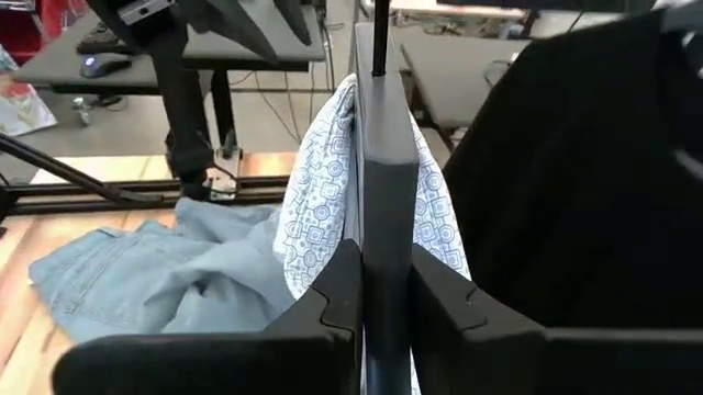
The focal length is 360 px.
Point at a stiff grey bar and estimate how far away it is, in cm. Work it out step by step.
Pixel: (387, 151)
Edges: (359, 210), (413, 207)
Apparent span = √((413 − 359)² + (210 − 207)²) = 54 px
True span ≈ 1.3 cm
Depth = focal length × true span / apparent span = 360 × 1.3 / 54 = 8.7 cm
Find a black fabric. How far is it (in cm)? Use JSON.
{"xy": [577, 196], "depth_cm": 36.3}
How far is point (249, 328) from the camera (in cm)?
50.4
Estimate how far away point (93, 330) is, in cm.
54.0
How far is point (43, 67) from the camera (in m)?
0.921
